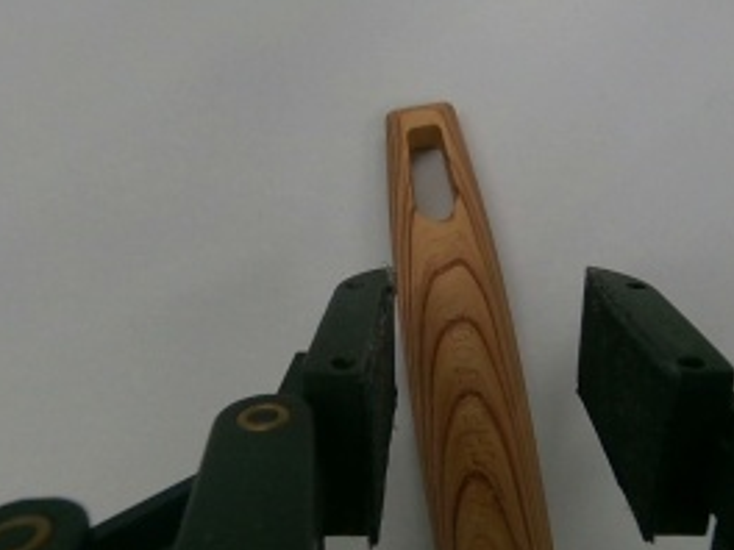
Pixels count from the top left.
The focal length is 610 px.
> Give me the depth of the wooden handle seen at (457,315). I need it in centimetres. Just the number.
11.9
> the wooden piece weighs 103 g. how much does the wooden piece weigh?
103 g
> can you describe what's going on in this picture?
a gripper's two dark jaws are open on either side of a brown wooden piece with a curved grain pattern and a slot near its tip. the wooden piece runs off the bottom of the view, and the background is plain pale grey.
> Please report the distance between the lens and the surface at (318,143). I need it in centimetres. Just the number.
14.3
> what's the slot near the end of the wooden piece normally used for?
hanging it up
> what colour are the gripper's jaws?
dark green or black
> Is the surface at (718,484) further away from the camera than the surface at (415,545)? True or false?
False
